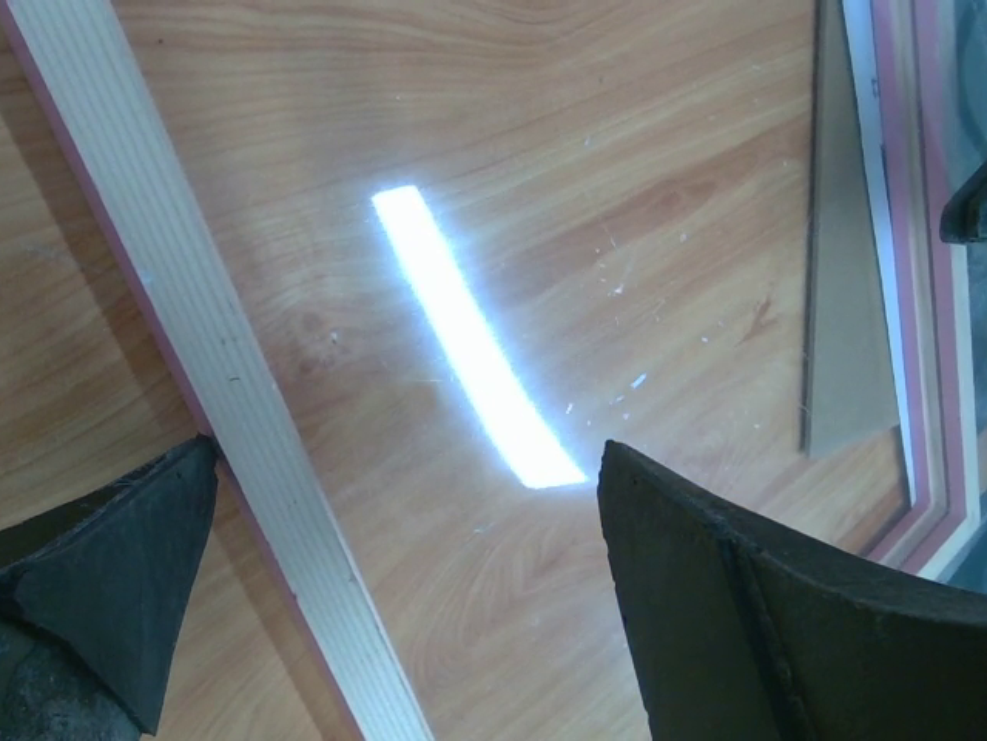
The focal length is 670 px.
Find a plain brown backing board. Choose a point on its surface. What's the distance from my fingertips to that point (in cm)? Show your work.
Where the fingertips would meet: pixel (405, 455), depth ≈ 14.9 cm
Plain brown backing board: pixel (850, 409), depth ≈ 31.2 cm
Forward = object depth - fingertip depth = 31.2 - 14.9 = 16.3 cm
Right of the fingertips ≈ 20.8 cm
Down from the fingertips ≈ -0.2 cm
Distance = sqrt(forward^2 + right^2 + down^2) = sqrt(16.3^2 + 20.8^2 + (-0.2)^2) = 26.4 cm
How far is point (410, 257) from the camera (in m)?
0.181
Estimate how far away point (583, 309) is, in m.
0.218
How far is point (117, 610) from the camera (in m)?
0.099
